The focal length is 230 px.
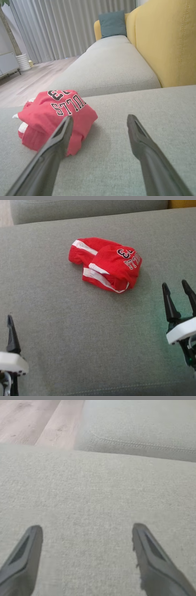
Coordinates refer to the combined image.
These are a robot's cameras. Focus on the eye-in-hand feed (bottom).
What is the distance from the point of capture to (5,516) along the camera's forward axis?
236 millimetres

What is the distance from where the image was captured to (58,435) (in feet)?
4.73

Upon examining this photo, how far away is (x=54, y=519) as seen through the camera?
9.37 inches

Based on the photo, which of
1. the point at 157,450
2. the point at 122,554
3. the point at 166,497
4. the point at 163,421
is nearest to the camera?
the point at 122,554

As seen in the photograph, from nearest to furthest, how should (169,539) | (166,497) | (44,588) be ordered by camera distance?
(44,588) < (169,539) < (166,497)

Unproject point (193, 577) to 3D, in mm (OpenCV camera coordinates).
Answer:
(82, 69, 196)

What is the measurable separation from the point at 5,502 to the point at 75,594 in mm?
139

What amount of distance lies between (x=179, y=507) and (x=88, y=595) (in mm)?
161

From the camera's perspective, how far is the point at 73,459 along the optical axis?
1.213 feet

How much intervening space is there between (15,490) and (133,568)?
168 mm

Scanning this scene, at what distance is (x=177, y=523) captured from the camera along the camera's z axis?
0.25 metres

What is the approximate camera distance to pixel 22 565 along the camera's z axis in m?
0.08

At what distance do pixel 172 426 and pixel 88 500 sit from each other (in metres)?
0.45

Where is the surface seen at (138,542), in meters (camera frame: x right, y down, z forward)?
(0.017, 0.019, 0.097)

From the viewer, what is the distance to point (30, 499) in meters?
0.26

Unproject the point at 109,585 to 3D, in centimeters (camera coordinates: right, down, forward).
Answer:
(0.9, 7.1, 18.2)

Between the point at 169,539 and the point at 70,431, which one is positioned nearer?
the point at 169,539

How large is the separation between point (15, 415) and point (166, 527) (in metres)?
1.70

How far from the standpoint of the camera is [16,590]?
7.4 cm

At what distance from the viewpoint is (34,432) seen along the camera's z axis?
1.43 meters

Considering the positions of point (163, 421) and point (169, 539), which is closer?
point (169, 539)

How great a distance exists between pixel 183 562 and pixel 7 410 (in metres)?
1.84

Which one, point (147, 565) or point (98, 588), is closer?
point (147, 565)
